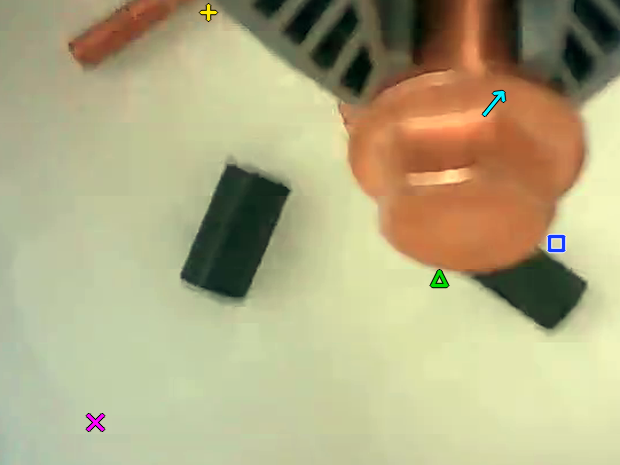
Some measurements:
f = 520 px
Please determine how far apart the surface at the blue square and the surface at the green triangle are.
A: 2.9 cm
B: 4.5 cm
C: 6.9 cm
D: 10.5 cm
C: 6.9 cm
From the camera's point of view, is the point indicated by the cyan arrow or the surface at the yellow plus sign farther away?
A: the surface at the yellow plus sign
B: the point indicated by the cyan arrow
A: the surface at the yellow plus sign
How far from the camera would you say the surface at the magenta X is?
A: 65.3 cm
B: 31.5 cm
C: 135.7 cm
B: 31.5 cm
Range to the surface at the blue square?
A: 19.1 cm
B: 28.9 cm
B: 28.9 cm
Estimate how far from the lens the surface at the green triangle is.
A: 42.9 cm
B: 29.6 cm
B: 29.6 cm
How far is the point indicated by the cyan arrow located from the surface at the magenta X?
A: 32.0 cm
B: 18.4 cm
A: 32.0 cm
